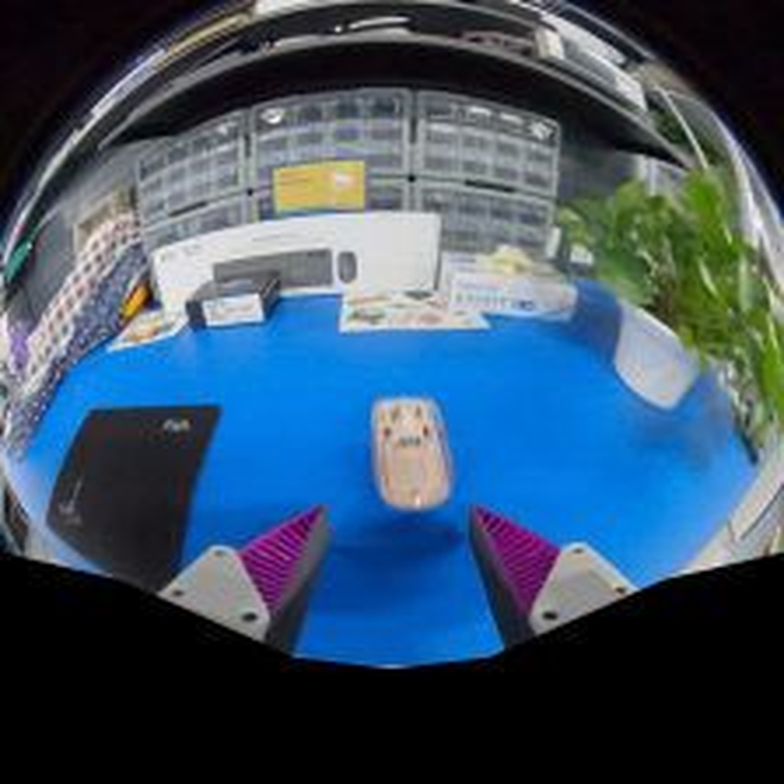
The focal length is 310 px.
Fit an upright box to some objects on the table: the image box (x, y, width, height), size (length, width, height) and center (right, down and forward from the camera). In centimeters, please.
beige computer mouse: [371, 399, 84, 112], [10.1, 6.1, 1.9], [1.6, 4.7, 23.9] cm

